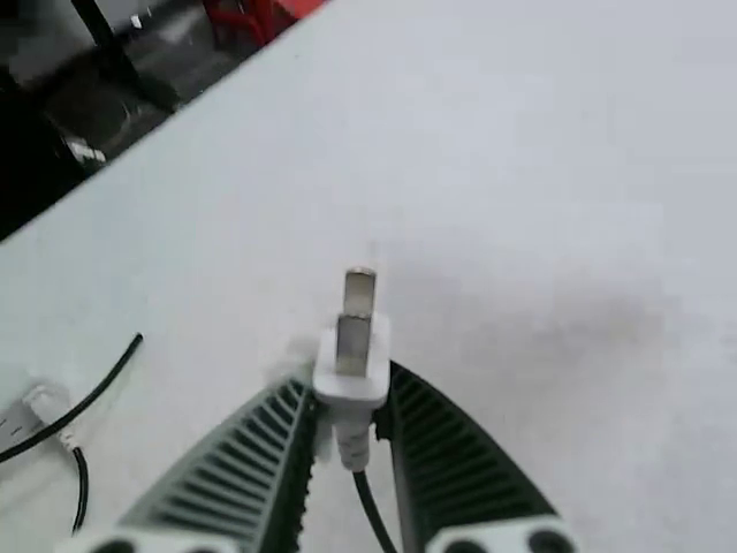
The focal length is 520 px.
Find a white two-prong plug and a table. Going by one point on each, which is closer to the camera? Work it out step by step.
White two-prong plug: pixel (351, 355), depth ≈ 11.5 cm
Table: pixel (553, 174), depth ≈ 29.5 cm
Depths: 11.5 < 29.5
Answer: white two-prong plug
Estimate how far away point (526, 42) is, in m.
0.35
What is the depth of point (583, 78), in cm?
32.5
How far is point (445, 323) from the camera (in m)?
0.26
